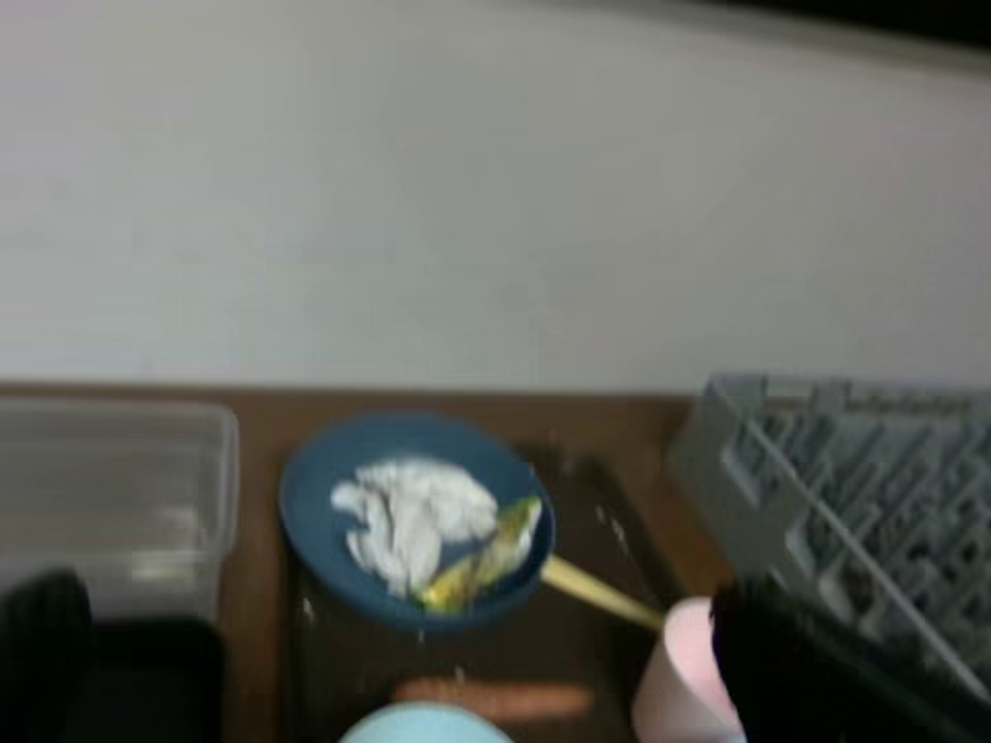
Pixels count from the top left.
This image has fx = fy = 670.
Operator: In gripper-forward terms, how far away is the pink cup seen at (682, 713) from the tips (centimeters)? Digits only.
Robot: 17.7
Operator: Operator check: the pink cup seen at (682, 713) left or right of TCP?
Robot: right
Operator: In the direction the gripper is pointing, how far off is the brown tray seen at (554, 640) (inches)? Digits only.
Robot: 10.5
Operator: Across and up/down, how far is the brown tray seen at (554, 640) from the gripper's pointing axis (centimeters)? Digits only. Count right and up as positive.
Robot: 10.7, -30.1
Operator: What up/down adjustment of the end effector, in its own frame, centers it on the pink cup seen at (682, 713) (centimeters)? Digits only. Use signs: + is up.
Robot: -25.8
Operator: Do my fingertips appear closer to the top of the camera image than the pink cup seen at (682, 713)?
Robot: yes
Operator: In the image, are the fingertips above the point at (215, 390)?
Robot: no
